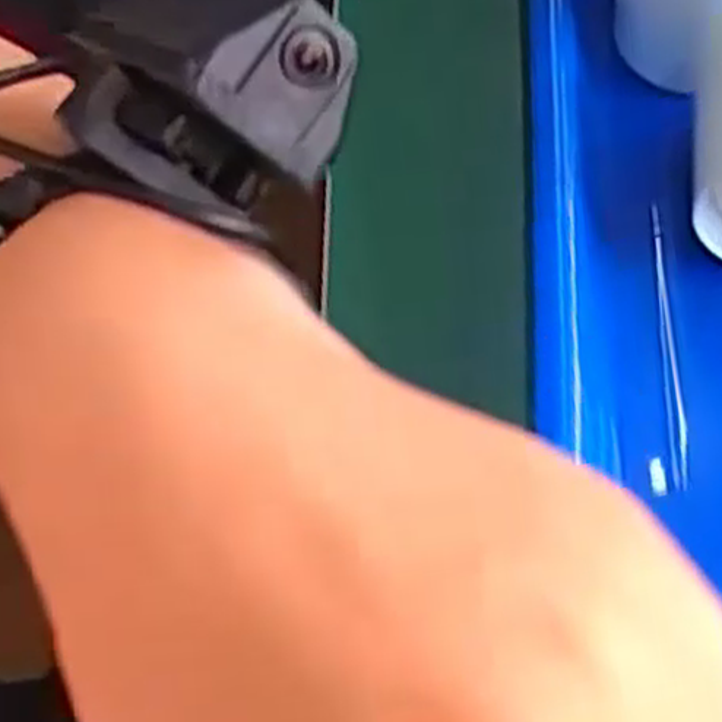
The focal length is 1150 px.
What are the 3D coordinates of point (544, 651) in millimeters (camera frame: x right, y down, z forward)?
(23, 37, 144)

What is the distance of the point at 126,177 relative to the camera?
22.4cm

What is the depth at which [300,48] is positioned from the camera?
214mm

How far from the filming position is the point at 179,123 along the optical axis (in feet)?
0.727

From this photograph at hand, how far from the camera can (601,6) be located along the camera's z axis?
35.8 centimetres

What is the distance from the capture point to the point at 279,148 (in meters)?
0.220

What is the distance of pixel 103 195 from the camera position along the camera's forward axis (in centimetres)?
22.6

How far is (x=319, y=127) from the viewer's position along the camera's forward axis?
22.4cm

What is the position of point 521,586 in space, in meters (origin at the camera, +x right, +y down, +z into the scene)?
(0.021, 0.030, 0.150)

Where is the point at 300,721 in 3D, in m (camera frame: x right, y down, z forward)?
(-0.007, 0.047, 0.149)

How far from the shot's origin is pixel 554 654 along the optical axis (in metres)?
0.144

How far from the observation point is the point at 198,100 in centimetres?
21.1
